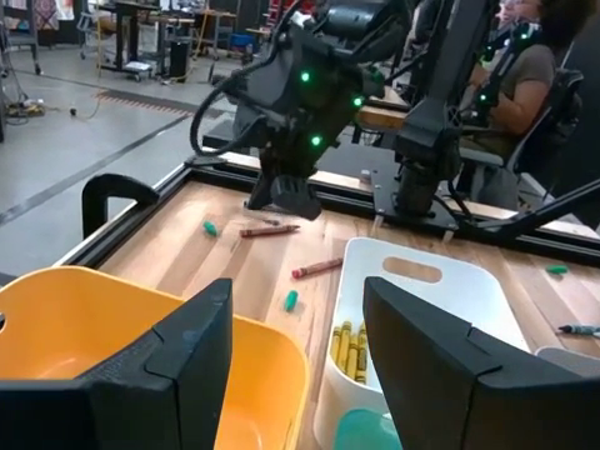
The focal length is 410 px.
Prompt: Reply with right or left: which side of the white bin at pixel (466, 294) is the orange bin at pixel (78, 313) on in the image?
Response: Left.

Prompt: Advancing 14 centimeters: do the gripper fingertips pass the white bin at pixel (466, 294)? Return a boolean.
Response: False

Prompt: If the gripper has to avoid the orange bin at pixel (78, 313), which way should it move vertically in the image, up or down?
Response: Up.

